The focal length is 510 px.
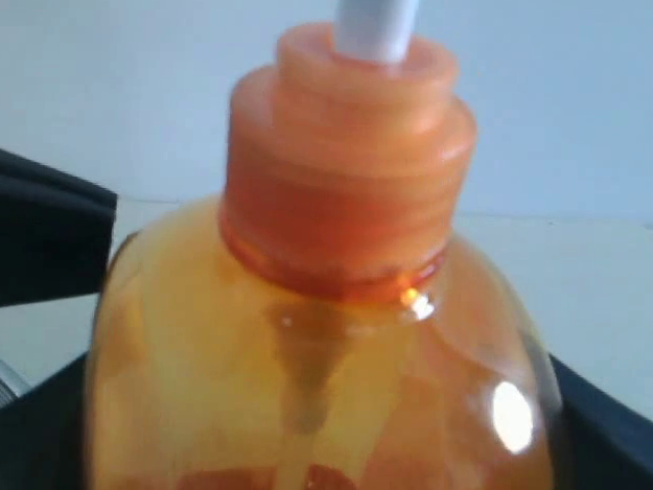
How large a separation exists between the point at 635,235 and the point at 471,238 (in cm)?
17.6

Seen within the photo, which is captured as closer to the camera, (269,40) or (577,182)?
(269,40)

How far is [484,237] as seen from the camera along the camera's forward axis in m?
0.479

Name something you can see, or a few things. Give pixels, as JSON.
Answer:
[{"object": "white stem", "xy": [376, 24]}]

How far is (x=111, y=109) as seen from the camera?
397 mm

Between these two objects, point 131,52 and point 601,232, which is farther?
point 601,232

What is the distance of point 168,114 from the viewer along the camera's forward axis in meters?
0.406

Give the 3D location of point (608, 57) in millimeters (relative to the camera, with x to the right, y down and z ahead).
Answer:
(229, -152, 415)

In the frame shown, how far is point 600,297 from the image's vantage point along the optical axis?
42.7cm

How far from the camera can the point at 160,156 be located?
42.9 centimetres

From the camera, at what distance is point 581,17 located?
38.3 centimetres

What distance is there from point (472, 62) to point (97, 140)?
306 mm

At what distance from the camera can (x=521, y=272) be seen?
443 mm

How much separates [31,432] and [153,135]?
377mm

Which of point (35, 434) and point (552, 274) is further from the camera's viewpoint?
point (552, 274)

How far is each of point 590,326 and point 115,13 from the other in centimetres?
40.7

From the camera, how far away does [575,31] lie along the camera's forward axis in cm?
39.3

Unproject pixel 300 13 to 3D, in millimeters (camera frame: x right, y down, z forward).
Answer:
(-18, -161, 352)
